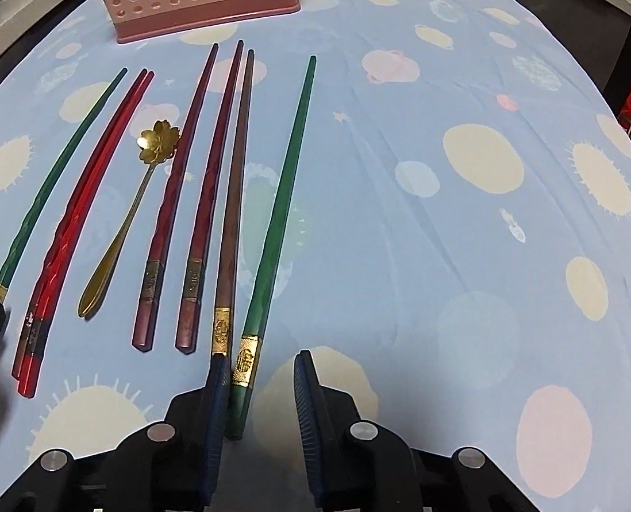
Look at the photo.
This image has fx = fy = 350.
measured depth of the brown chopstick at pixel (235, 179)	17.1 centimeters
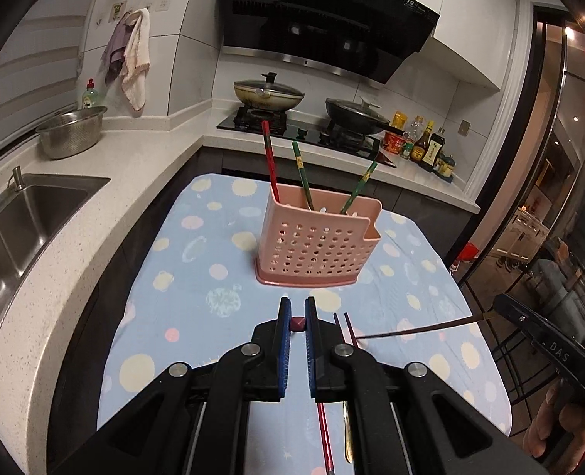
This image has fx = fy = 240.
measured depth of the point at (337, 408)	23.5 centimeters
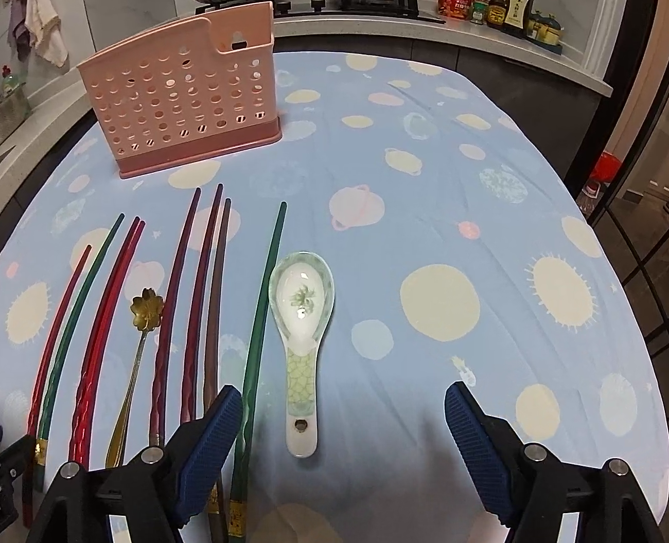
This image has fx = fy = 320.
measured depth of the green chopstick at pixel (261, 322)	18.0 centimeters
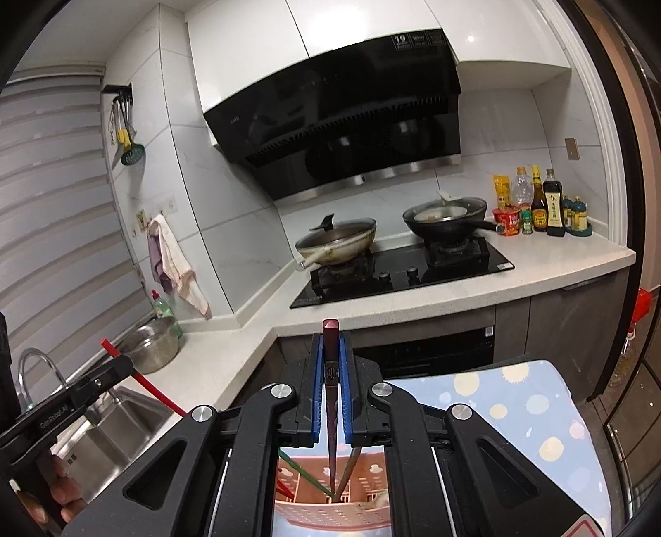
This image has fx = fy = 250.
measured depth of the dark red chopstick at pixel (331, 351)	11.1 centimeters
